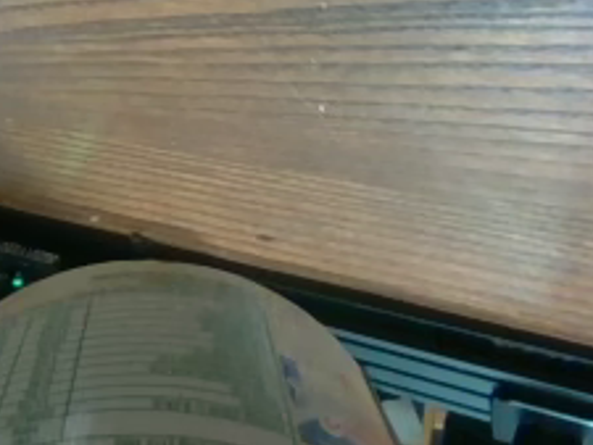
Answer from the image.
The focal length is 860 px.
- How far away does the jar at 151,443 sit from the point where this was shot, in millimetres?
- 71 millimetres
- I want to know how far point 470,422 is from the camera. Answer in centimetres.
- 37.5 centimetres
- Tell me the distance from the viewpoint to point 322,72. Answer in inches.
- 9.8 inches
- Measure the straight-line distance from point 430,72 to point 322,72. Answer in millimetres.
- 32 millimetres
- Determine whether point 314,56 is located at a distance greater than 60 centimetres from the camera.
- no
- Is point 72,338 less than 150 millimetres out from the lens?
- yes
